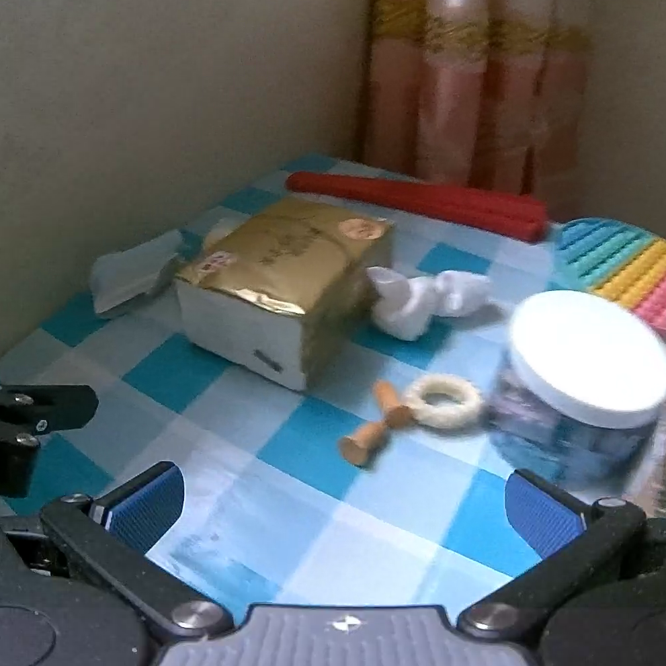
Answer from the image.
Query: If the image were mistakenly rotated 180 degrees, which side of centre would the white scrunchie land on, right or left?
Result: left
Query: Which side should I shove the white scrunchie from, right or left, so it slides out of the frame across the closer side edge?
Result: left
